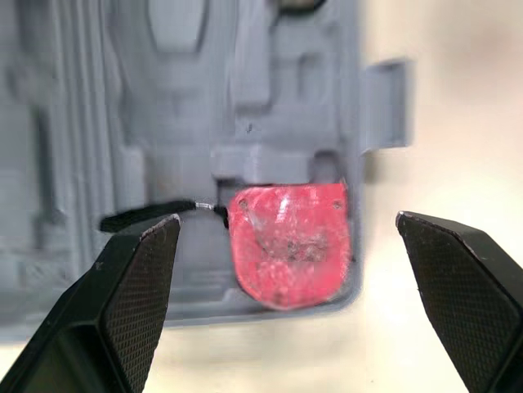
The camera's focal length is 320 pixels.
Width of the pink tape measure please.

approx. 57 mm

